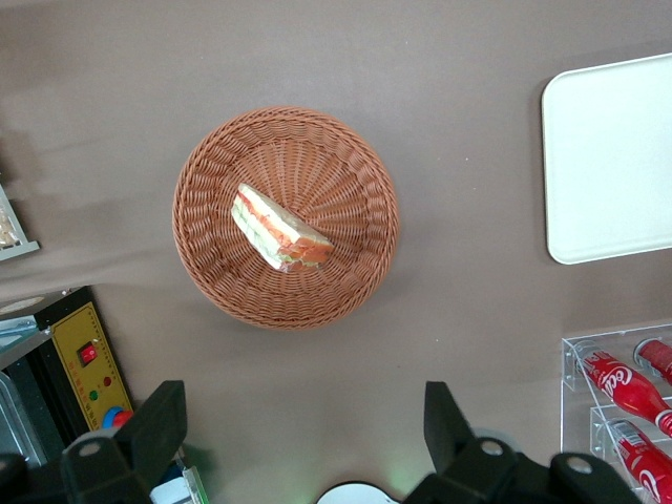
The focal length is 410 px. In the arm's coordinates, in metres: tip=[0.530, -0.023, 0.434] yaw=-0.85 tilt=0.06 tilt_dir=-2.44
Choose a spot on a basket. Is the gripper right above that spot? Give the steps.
Basket: pixel (297, 154)
Spot straight below the gripper: (328, 228)
Error right in the picture ≈ -0.041 m
Error up in the picture ≈ 0.101 m
Picture right, in the arm's axes = (cos(yaw), sin(yaw)) = (cos(-0.85), sin(-0.85)) = (0.660, -0.751)
Picture up, in the arm's axes = (-sin(yaw), cos(yaw)) = (0.751, 0.660)
Move = error right × picture right + error up × picture up = -0.041 × (0.660, -0.751) + 0.101 × (0.751, 0.660) = (0.049, 0.097) m
New position = tip + move = (0.530, -0.023) + (0.049, 0.097) = (0.579, 0.074) m
Distance to move = √(0.049² + 0.097²) = 0.109 m
Lined up (within 0.02 m)? 0.109 ≥ 0.02, so no
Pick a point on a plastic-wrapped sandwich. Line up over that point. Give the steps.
Plastic-wrapped sandwich: pixel (288, 244)
Spot straight below the gripper: (328, 228)
Error right in the picture ≈ -0.045 m
Error up in the picture ≈ -0.001 m
Picture right, in the arm's axes = (cos(yaw), sin(yaw)) = (cos(-0.85), sin(-0.85)) = (0.660, -0.751)
Picture up, in the arm's axes = (-sin(yaw), cos(yaw)) = (0.751, 0.660)
Move = error right × picture right + error up × picture up = -0.045 × (0.660, -0.751) + (-0.001) × (0.751, 0.660) = (-0.030, 0.033) m
New position = tip + move = (0.530, -0.023) + (-0.030, 0.033) = (0.500, 0.010) m
Distance to move = √((-0.030)² + 0.033²) = 0.045 m
Lined up before the move (within 0.02 m)? 0.045 ≥ 0.02, so no
